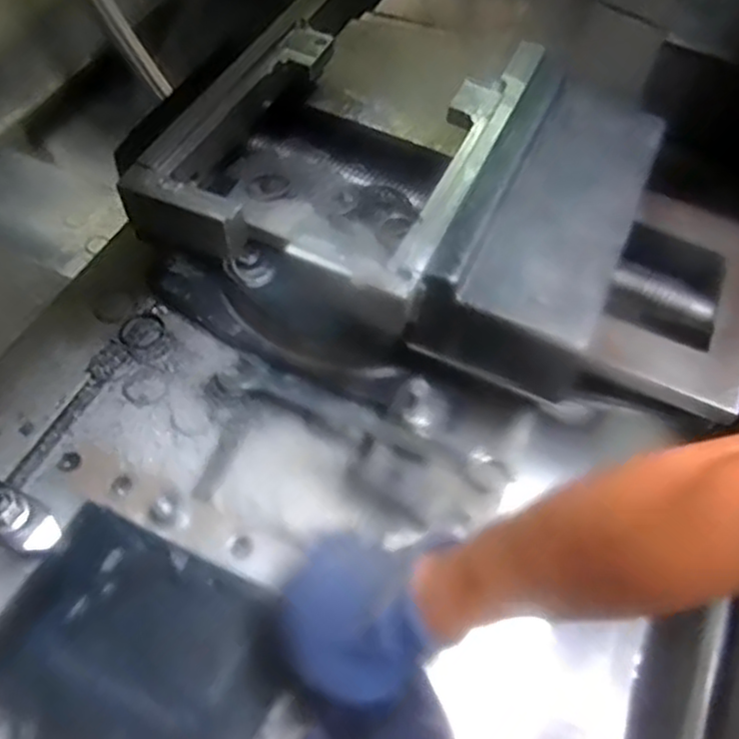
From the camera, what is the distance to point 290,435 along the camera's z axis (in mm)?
693

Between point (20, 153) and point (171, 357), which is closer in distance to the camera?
point (171, 357)

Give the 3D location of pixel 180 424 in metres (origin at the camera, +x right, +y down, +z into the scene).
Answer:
(-0.176, 0.050, 0.700)

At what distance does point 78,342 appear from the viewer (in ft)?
2.442

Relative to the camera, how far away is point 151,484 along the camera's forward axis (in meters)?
0.661

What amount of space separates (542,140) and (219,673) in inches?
20.34

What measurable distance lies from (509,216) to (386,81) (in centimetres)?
69.7

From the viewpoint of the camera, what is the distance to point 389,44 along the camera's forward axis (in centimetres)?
118.8

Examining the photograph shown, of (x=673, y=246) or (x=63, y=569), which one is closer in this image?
(x=63, y=569)

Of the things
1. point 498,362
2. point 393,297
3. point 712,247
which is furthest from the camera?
point 712,247

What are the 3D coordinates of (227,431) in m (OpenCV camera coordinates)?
(-0.132, 0.056, 0.696)

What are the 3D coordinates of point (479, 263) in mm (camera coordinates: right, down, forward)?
(87, -84, 565)

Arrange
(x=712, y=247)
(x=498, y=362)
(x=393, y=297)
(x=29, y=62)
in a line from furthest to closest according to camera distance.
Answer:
(x=29, y=62), (x=712, y=247), (x=498, y=362), (x=393, y=297)

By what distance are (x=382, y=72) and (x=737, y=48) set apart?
32.67 inches

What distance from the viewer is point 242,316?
74.1 centimetres

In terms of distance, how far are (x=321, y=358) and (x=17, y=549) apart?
0.994 ft

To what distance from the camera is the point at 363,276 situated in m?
0.546

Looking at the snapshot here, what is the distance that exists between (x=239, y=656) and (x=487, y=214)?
1.276 ft

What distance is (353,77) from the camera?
3.848 ft

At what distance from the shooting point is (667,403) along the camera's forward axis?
61.7cm

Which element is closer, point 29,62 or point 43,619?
point 43,619

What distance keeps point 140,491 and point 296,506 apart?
5.31 inches

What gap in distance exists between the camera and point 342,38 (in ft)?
3.823
